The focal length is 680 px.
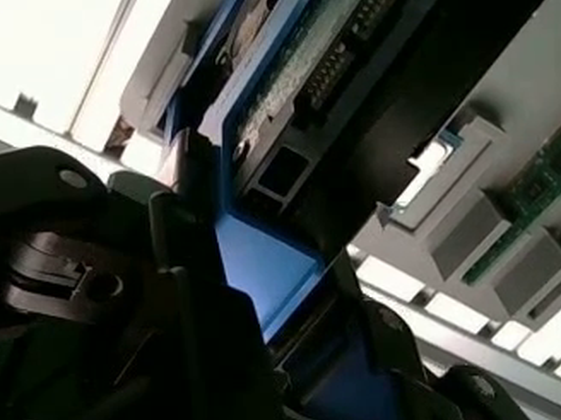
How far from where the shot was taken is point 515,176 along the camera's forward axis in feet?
0.951

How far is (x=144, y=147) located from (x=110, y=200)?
17.4 cm

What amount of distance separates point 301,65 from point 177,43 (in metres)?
0.142

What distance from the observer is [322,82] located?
0.397 feet

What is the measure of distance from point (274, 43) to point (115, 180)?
49 mm

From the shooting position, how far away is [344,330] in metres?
0.127

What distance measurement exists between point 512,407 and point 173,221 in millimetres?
68

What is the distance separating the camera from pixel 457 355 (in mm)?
349

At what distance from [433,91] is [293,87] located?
2.6 cm

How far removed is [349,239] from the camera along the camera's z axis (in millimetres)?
129

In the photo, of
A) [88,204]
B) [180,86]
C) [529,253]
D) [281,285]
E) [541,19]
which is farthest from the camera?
[529,253]

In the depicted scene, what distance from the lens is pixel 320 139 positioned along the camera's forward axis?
122mm

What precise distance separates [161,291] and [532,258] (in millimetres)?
243

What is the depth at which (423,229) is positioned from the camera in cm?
29.3

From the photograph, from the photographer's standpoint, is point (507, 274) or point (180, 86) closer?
point (180, 86)

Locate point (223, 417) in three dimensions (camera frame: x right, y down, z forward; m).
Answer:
(-0.006, 0.023, 0.074)

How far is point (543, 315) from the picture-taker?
0.985 feet

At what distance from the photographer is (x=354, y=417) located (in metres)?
0.107

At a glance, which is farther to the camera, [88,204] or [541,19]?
[541,19]

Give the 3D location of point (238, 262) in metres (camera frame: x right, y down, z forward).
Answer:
(-0.008, 0.010, 0.126)

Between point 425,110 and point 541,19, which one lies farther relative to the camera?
point 541,19

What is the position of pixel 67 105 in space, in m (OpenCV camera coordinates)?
(-0.088, -0.043, 0.273)

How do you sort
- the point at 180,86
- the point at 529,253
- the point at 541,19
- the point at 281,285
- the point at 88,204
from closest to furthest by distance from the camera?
the point at 88,204
the point at 281,285
the point at 180,86
the point at 541,19
the point at 529,253
